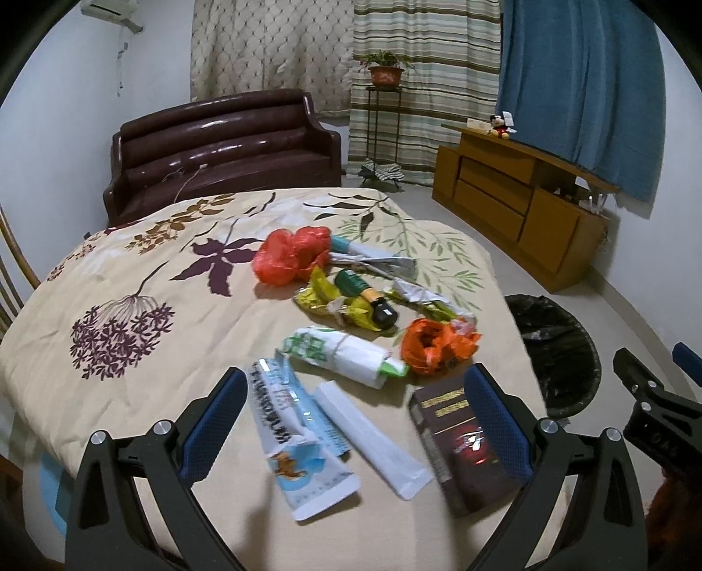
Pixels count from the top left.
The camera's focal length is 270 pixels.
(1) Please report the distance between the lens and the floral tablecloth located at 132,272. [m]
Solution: 0.278 metres
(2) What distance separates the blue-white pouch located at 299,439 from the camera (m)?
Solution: 0.132 metres
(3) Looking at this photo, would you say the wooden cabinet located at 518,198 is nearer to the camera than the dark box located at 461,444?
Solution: no
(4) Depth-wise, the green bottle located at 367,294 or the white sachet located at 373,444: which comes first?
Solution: the white sachet
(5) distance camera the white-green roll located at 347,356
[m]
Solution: 0.175 metres
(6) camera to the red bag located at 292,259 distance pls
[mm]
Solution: 247 millimetres
